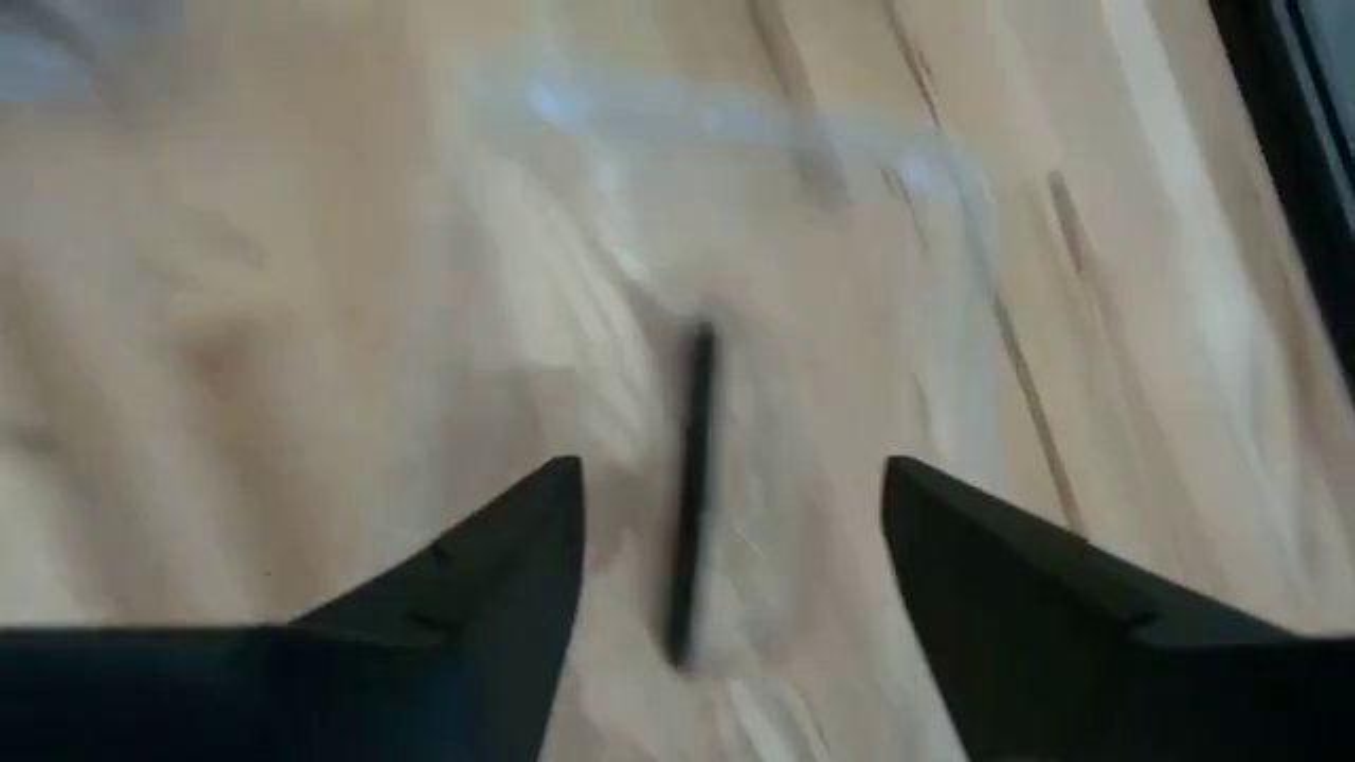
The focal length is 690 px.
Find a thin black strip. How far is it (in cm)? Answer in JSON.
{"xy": [684, 490], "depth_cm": 20.9}
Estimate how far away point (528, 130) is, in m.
0.205
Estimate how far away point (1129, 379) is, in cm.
24.9
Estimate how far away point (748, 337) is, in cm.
21.6
